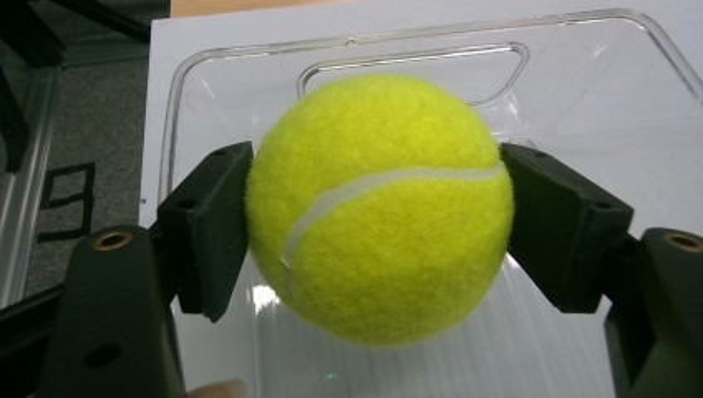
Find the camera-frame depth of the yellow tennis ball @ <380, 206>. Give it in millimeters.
75 mm
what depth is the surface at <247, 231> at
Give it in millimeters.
98 mm
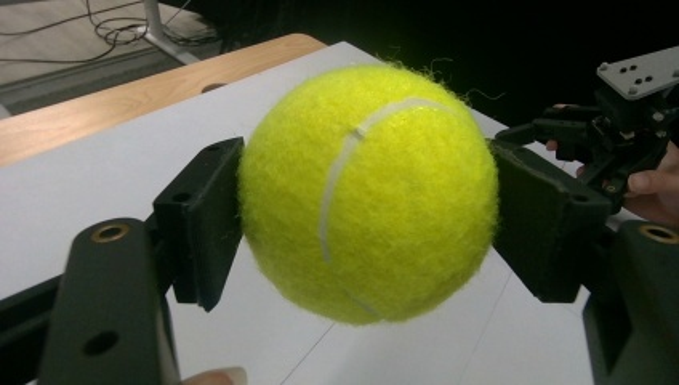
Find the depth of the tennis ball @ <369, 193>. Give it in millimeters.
75 mm
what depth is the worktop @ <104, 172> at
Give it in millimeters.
313 mm
